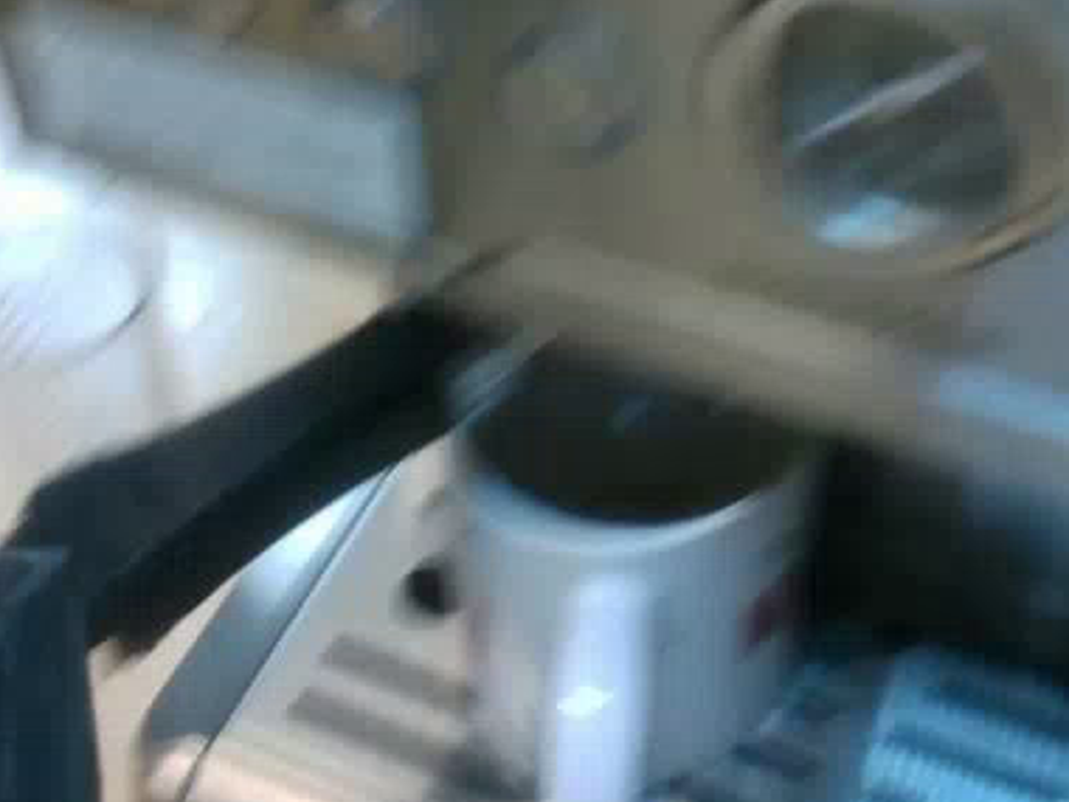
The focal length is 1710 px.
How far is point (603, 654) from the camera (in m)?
0.324
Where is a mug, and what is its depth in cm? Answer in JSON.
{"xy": [634, 510], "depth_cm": 33.8}
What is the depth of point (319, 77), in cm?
24.9
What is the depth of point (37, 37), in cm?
27.1
